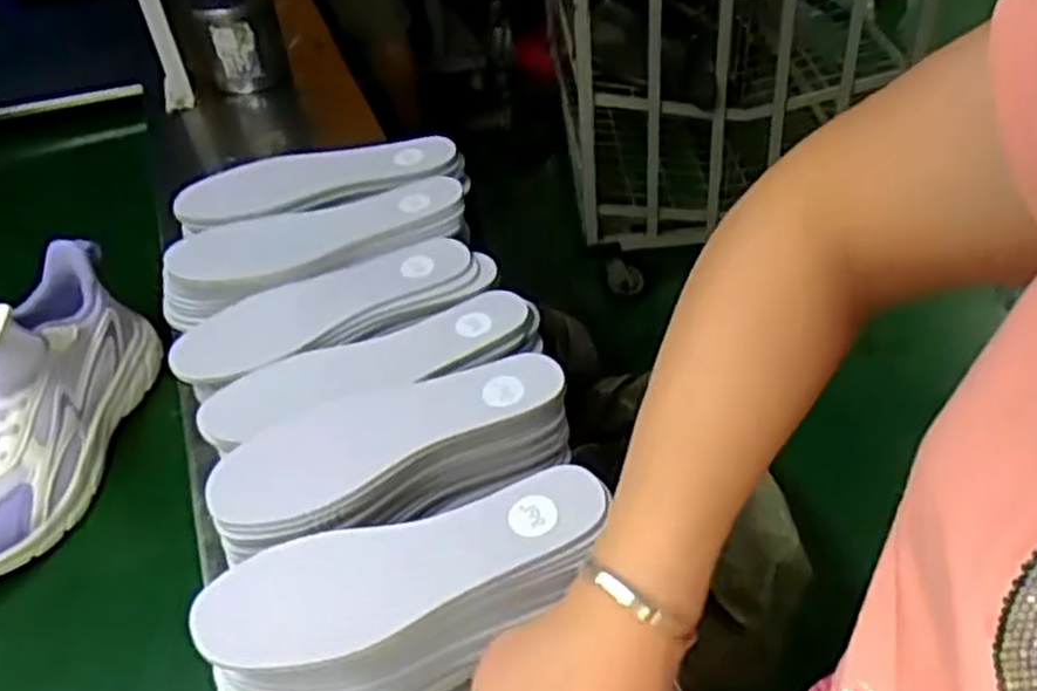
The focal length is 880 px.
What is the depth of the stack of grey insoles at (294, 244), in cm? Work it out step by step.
Edges: (162, 293), (462, 187)
Real size ≈ 26.2 cm
Size in pixels = √((462 − 162)² + (293 − 187)²) = 318 px
Distance = focal length × real size / size in pixels = 880 × 26.2 / 318 = 72.5 cm
